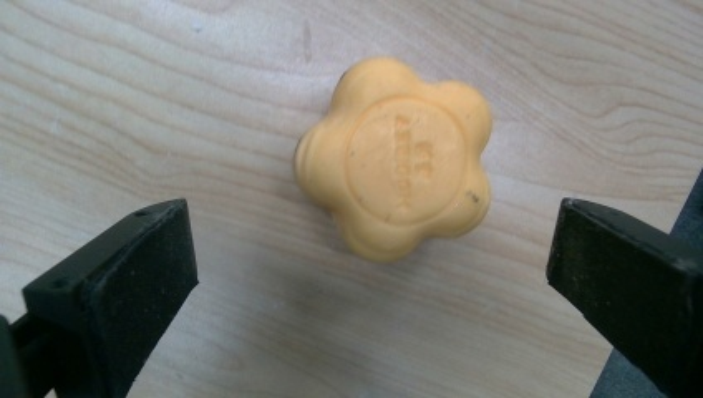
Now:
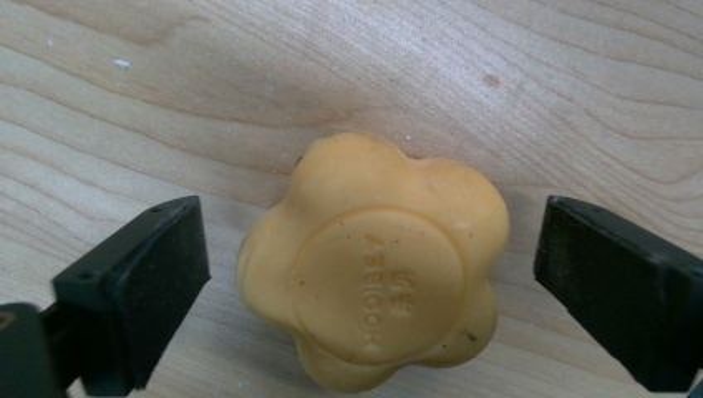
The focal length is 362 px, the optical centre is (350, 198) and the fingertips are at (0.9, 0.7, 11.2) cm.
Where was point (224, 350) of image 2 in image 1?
[263, 271]
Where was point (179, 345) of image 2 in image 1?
[224, 269]
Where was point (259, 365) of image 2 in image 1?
[294, 285]
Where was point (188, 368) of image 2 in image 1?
[231, 292]
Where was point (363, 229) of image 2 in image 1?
[394, 111]
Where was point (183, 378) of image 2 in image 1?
[225, 303]
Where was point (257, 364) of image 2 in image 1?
[292, 283]
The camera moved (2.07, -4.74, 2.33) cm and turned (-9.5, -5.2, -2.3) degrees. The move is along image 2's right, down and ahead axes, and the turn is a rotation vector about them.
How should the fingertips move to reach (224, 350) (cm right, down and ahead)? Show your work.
In image 1: (263, 271)
Lens distortion: small
With the camera's turn undone = (263, 271) rotated by (9.5, 5.2, 2.3) degrees = (297, 207)
Shift in y = 207 - 350 = -143 px
Pixels from centre = 207 - 198 = 9 px
Depth = (focal length × move down - pixels from centre × move ahead) / shift = (362 × (-4.74) - 9 × 2.33) / (-143) = (-1715.88 - 20.97) / (-143) = -1736.85 / (-143) = 12.1 cm
Right of the camera = (x - centre x) × depth / focal length = (224 - 350) × 12.1 / 362 = -4.2 cm
Down from the camera = (y - centre y) × depth / focal length = (350 - 198) × 12.1 / 362 = 5.1 cm
From the fingertips = (right, down, depth) - fingertips = (-4.2, 5.1, 12.1) - (0.9, 0.7, 11.2) = (-5.1, 4.4, 0.9) cm
Would closing now pinch that exact spot? no
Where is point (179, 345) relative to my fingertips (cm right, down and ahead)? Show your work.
In image 1: (224, 269)
Lens distortion: small
With the camera's turn undone = (224, 269) rotated by (9.5, 5.2, 2.3) degrees = (260, 203)
Shift in y = 203 - 345 = -142 px
Pixels from centre = 203 - 198 = 5 px
Depth = (focal length × move down - pixels from centre × move ahead) / shift = (362 × (-4.74) - 5 × 2.33) / (-142) = (-1715.88 - 11.65) / (-142) = -1727.53 / (-142) = 12.2 cm
Right of the camera = (x - centre x) × depth / focal length = (179 - 350) × 12.2 / 362 = -5.8 cm
Down from the camera = (y - centre y) × depth / focal length = (345 - 198) × 12.2 / 362 = 5.0 cm
From the fingertips = (right, down, depth) - fingertips = (-5.8, 5.0, 12.2) - (0.9, 0.7, 11.2) = (-6.7, 4.3, 1.0) cm
Would closing now pinch that exact spot? no
